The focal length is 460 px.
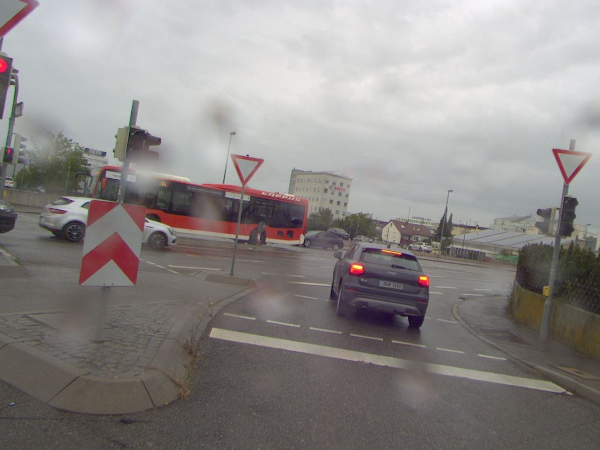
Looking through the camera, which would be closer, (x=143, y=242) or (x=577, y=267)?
(x=143, y=242)

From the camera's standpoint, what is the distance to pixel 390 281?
856cm

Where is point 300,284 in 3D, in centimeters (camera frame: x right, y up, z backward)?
(5, -168, -1356)

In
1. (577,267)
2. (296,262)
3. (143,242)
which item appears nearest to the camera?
(143,242)

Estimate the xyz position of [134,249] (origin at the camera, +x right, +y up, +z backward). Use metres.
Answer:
(-1.54, -0.22, -4.55)

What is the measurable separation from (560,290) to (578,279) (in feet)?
2.28

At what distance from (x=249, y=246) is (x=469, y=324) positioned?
15202 millimetres

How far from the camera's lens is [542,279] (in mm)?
11104

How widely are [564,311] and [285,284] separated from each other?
702cm

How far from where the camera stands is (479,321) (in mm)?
11374

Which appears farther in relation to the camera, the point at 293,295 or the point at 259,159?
the point at 259,159

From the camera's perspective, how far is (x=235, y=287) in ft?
35.7

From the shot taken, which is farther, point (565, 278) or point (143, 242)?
point (565, 278)

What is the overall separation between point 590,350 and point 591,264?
2.03 metres

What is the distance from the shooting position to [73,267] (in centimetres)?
1021

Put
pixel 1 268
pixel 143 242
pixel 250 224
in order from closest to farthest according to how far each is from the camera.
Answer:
pixel 143 242 < pixel 1 268 < pixel 250 224

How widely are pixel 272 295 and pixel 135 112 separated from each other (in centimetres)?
451

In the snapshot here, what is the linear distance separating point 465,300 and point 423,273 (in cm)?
866

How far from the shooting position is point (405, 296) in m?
8.45

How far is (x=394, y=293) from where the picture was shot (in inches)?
334

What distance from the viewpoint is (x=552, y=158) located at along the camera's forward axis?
9309 mm

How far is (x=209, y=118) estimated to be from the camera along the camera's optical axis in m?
11.2

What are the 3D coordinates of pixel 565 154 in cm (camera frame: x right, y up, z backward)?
(571, 147, -919)
